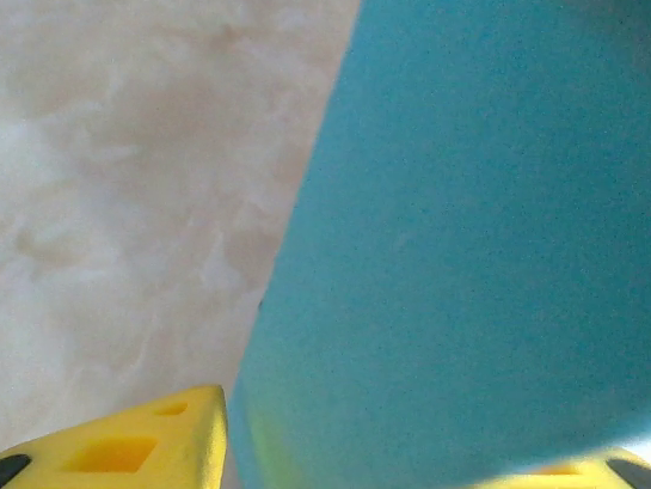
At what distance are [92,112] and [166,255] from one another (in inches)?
2.82

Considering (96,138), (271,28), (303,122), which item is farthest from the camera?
(271,28)

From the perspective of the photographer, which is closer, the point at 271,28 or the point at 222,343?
the point at 222,343

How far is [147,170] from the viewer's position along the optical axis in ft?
0.594

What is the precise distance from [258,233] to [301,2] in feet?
0.466

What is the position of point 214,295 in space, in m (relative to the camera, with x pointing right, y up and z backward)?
(-0.039, -0.018, -0.165)

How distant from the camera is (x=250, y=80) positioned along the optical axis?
21.4 centimetres

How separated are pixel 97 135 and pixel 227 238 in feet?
0.224

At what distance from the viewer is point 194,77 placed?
20.7 centimetres

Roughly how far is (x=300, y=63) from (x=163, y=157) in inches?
3.34

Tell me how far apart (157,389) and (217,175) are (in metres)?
0.084

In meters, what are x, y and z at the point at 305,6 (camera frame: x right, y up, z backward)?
(-0.011, 0.126, -0.247)

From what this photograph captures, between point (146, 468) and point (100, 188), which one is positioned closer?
point (146, 468)

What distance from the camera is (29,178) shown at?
16.8 centimetres

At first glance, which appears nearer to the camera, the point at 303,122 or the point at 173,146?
the point at 173,146

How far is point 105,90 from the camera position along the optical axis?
0.194 m

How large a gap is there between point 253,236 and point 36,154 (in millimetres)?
88

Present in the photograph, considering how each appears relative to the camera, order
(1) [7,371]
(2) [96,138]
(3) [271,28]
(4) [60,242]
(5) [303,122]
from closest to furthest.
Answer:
(1) [7,371] < (4) [60,242] < (2) [96,138] < (5) [303,122] < (3) [271,28]

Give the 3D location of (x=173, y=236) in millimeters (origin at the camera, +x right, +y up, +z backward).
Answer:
(-56, 3, -171)

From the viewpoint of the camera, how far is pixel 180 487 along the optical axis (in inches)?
2.59

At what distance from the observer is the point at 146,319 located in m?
0.155

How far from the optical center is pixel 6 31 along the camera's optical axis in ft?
0.643

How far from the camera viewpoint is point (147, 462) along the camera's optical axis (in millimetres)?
63
